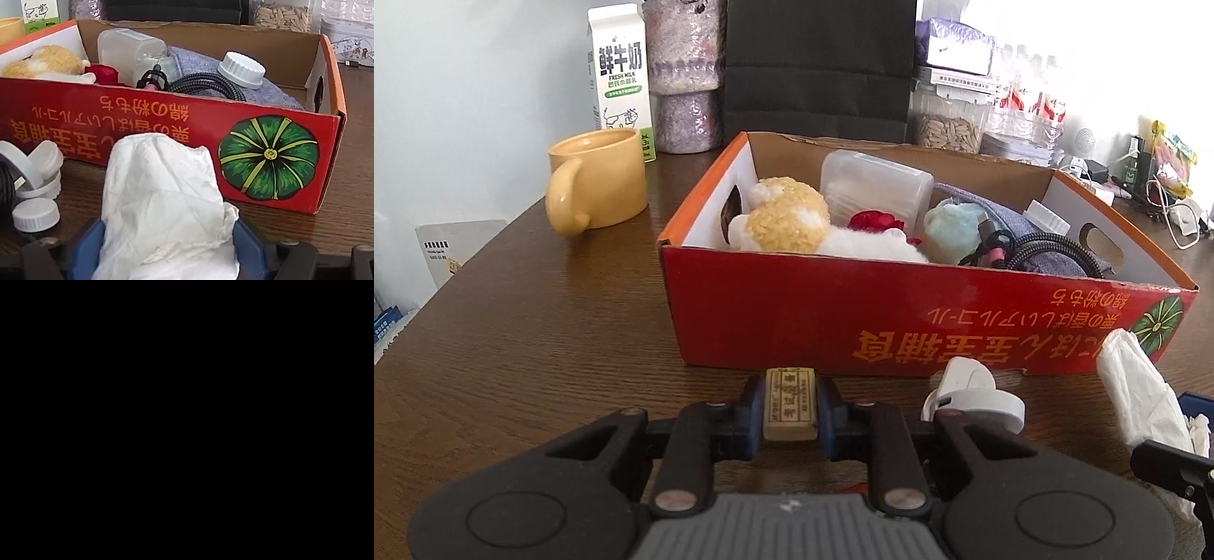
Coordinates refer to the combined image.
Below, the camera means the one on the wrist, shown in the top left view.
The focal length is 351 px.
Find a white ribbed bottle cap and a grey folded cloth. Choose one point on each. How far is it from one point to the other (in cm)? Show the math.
White ribbed bottle cap: at (242, 70), depth ≈ 27.7 cm
Grey folded cloth: at (192, 60), depth ≈ 30.5 cm
Gap across the image ≈ 4.1 cm
Depth gap = 30.5 - 27.7 = 2.8 cm
Total distance = sqrt(gap across the image^2 + depth gap^2) = sqrt(4.1^2 + 2.8^2) = 5.0 cm
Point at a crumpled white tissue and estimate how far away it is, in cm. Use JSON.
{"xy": [169, 227], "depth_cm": 13.6}
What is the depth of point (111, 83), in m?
0.335
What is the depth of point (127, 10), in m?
0.621
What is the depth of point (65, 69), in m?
0.339
